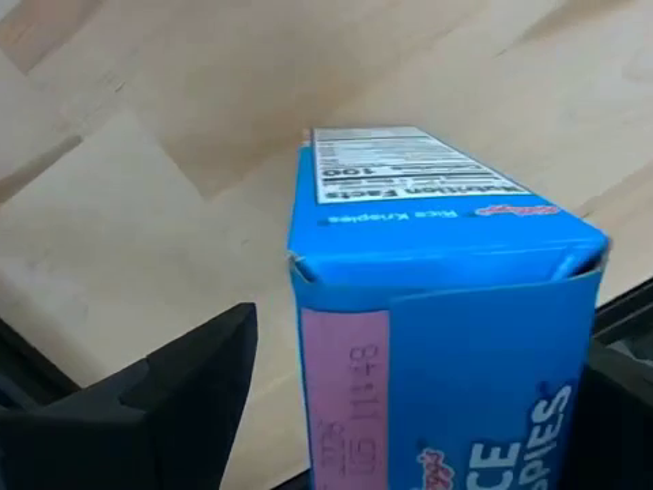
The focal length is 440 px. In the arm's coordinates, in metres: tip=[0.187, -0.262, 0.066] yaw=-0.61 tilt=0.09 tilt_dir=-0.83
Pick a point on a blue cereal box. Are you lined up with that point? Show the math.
Blue cereal box: pixel (440, 294)
Spot straight below the gripper: (350, 225)
Error right in the image ≈ -0.002 m
Error up in the image ≈ 0.034 m, ignoring height (the point only appears below the landing spot because of the viewpoint)
Image right, in the arm's axes = (cos(yaw), sin(yaw)) = (cos(-0.61), sin(-0.61)) = (0.820, -0.573)
Image up, in the arm's axes = (-sin(yaw), cos(yaw)) = (0.573, 0.820)
Move = error right × image right + error up × image up = -0.002 × (0.820, -0.573) + 0.034 × (0.573, 0.820) = (0.018, 0.029) m
Target = tip + move = (0.187, -0.262) + (0.018, 0.029) = (0.205, -0.233) m
Distance to move = √(0.018² + 0.029²) = 0.034 m
Lined up (within 0.02 m)? 0.034 ≥ 0.02, so no
